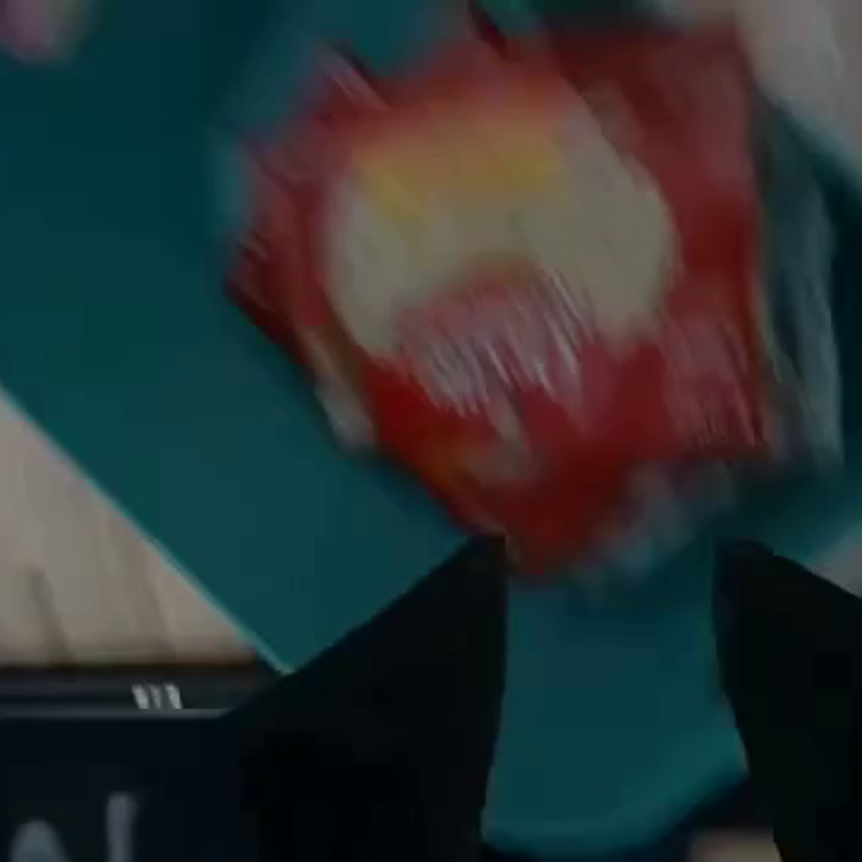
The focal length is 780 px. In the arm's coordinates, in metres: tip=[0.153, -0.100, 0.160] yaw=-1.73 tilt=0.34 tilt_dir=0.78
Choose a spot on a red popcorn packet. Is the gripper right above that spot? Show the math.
Red popcorn packet: pixel (499, 274)
Spot straight below the gripper: (699, 450)
Offset right in the picture ≈ -0.051 m
Offset up in the picture ≈ 0.047 m
Picture right, in the arm's axes = (cos(yaw), sin(yaw)) = (cos(-1.73), sin(-1.73)) = (-0.159, -0.987)
Picture up, in the arm's axes = (-sin(yaw), cos(yaw)) = (0.987, -0.159)
Move = offset right * picture right + offset up * picture up = -0.051 * (-0.159, -0.987) + 0.047 * (0.987, -0.159) = (0.054, 0.043) m
New position = tip + move = (0.153, -0.100) + (0.054, 0.043) = (0.207, -0.057) m
Length of the move = sqrt(0.054^2 + 0.043^2) = 0.069 m
Lined up (within 0.02 m)? 0.069 >= 0.02, so no
